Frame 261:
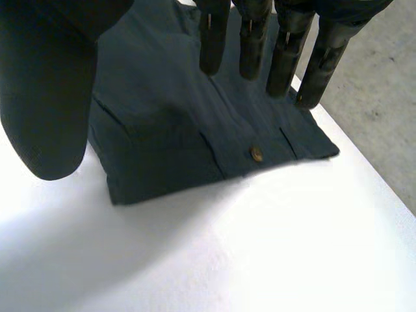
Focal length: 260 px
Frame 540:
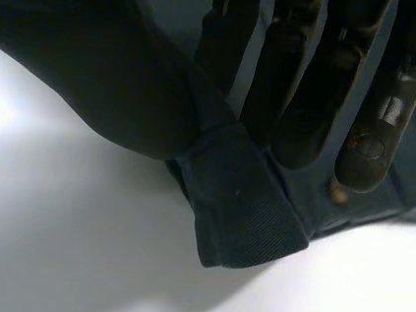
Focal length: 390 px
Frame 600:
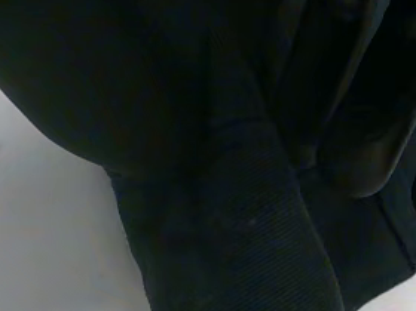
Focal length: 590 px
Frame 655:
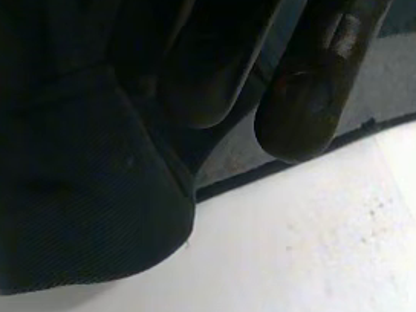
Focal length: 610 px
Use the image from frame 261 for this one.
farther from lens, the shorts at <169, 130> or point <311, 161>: point <311, 161>
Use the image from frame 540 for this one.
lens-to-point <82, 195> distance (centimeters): 15.8
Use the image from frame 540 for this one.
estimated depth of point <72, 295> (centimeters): 13.5
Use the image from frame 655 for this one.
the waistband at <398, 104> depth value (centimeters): 24.3
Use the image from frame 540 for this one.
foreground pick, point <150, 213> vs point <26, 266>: point <26, 266>
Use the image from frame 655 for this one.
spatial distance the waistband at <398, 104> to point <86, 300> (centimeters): 15.4
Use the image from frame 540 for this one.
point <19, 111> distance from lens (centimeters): 16.4
